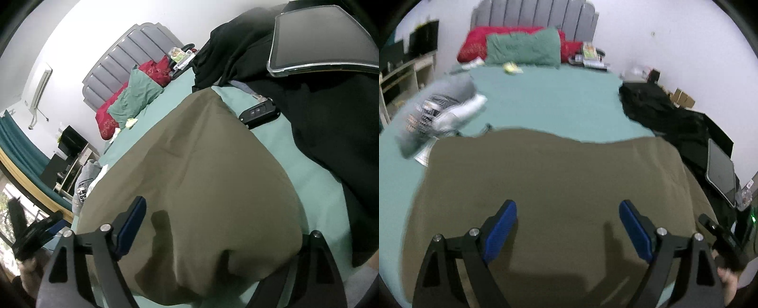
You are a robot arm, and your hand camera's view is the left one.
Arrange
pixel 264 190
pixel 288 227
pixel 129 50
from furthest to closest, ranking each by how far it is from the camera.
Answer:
pixel 129 50
pixel 264 190
pixel 288 227

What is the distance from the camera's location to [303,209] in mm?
105

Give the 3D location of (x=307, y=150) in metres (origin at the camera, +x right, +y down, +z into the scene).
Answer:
(0.135, -0.010, 0.128)

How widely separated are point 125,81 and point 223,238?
2.157 m

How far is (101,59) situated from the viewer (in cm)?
137.0

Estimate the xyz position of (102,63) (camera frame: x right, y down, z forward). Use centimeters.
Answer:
(-123.8, -133.1, 140.1)

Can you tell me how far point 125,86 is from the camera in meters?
1.451

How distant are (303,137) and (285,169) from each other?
47 millimetres

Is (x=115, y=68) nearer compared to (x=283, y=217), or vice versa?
(x=283, y=217)

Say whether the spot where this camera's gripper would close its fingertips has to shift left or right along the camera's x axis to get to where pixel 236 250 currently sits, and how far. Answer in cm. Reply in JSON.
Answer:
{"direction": "right", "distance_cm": 2.7}

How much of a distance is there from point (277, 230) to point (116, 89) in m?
2.225

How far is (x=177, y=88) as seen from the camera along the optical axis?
0.790 meters

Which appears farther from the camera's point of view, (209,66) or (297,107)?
(209,66)

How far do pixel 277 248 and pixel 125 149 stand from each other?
75.1cm

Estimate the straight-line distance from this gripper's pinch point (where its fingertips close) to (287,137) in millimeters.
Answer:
147

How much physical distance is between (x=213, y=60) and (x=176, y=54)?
1.164 metres

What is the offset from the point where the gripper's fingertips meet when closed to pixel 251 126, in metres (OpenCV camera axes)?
(0.097, -0.090, 0.089)

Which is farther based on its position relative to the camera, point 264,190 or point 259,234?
point 264,190

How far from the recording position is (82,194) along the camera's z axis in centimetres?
56.3

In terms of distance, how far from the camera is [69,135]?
1.609 metres

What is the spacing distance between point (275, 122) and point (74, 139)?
95.95 inches

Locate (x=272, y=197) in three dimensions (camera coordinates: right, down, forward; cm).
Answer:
(5.9, 2.8, 9.1)

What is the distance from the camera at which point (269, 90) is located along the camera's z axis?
0.206 metres

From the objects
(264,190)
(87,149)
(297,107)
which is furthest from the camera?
(87,149)

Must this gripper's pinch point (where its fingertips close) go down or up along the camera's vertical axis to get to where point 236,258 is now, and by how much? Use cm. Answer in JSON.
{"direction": "down", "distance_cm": 2.5}

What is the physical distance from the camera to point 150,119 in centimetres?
70.4

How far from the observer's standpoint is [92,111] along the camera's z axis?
1.775m
